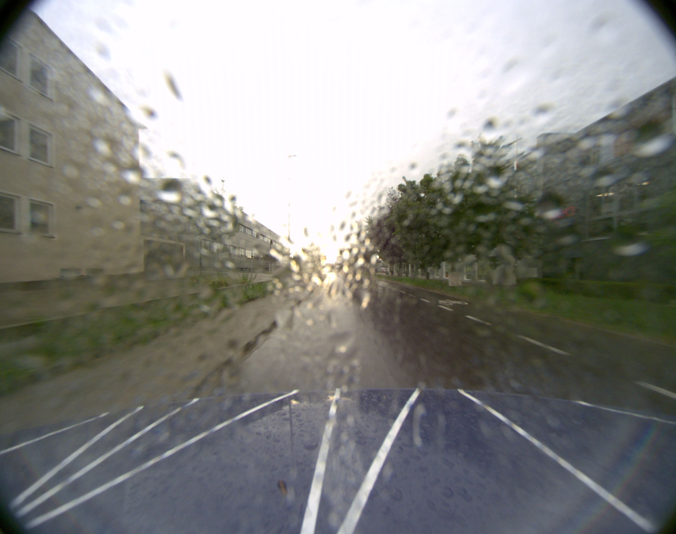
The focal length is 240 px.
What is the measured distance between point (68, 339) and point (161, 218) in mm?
27264

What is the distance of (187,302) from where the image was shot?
6871 mm

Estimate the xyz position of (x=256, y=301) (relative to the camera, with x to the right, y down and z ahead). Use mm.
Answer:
(-3760, 1459, 10816)

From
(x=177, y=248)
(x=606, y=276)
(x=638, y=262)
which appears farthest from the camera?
(x=177, y=248)

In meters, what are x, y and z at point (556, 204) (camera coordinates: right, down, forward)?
(12.67, -3.82, 13.84)

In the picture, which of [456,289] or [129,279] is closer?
[456,289]

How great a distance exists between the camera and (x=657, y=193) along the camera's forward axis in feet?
31.3

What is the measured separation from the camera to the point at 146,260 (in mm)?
17346

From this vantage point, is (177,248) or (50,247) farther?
(177,248)

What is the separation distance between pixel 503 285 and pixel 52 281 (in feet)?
89.2

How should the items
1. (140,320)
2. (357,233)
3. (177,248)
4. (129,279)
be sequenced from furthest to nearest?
(357,233)
(177,248)
(129,279)
(140,320)

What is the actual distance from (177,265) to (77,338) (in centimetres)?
1977

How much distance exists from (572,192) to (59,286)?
25.6 metres

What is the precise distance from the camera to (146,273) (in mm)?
16794

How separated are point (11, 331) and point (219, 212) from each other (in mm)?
9204

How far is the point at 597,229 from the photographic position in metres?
14.9

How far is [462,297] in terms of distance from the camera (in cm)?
1093

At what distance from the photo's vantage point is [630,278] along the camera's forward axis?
10.4m

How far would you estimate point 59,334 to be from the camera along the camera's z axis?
3726 mm

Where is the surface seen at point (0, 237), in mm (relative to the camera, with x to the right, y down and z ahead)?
(-13855, -1302, 9714)

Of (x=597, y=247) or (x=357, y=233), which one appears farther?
(x=357, y=233)

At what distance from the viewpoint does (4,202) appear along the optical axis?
9.91 metres

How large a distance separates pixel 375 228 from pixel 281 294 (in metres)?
16.1
